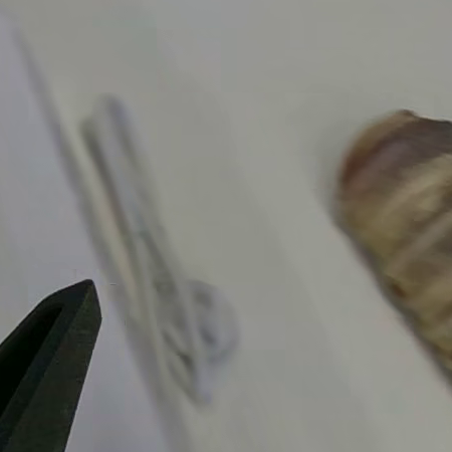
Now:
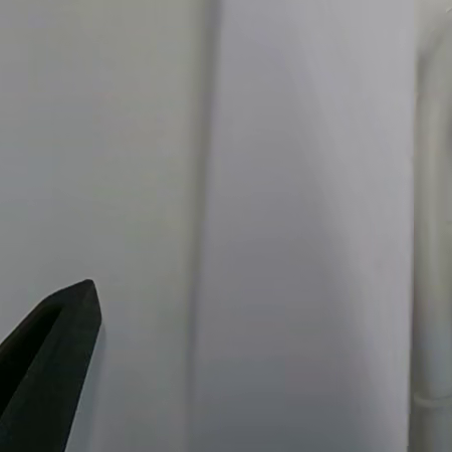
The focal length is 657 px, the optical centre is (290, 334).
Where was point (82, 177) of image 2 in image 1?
out of view
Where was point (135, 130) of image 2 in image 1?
out of view
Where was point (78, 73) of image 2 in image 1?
out of view
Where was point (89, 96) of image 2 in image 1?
out of view
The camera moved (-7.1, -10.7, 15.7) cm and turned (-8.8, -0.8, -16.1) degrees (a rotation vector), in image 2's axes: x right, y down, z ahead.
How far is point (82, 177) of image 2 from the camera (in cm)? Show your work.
Match in image 1: out of view, so can't triangulate
Estimated depth: about 13.7 cm
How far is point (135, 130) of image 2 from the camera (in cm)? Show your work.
Match in image 1: out of view, so can't triangulate
Estimated depth: about 14.0 cm
